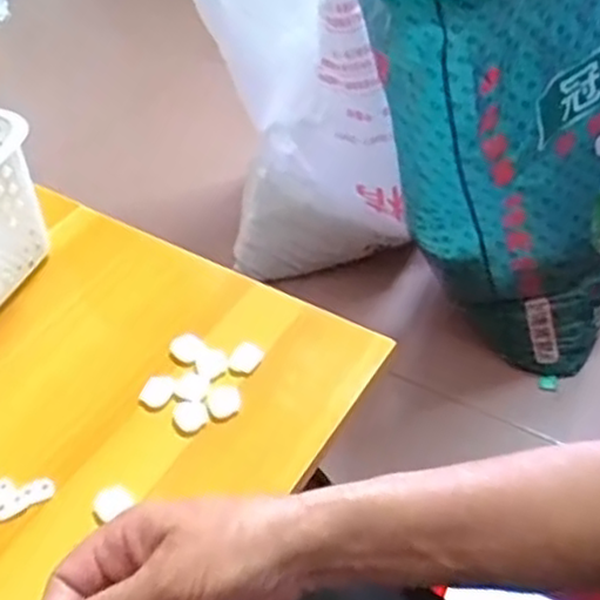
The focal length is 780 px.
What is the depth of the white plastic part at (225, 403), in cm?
52.1
